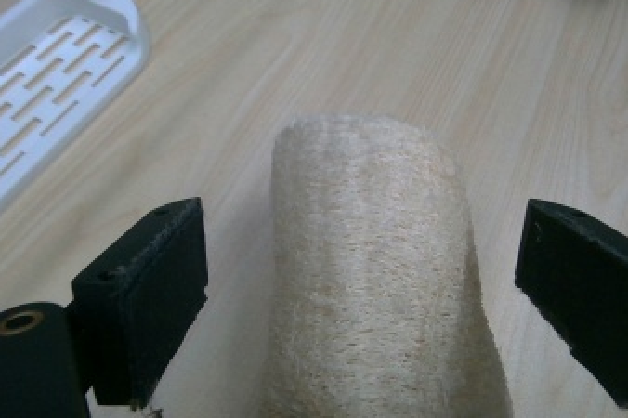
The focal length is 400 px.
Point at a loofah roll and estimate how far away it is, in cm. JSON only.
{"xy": [376, 270], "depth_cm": 9.2}
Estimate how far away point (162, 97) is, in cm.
18.9
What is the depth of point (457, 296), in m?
0.093
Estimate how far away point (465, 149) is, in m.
0.180
